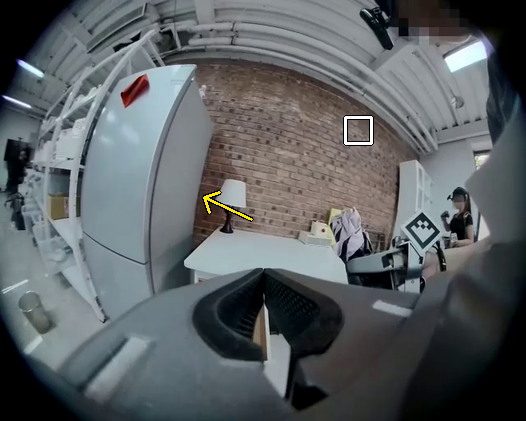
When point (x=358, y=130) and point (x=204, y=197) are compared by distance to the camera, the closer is point (x=204, y=197).
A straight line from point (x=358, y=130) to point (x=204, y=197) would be 176.8 centimetres long.
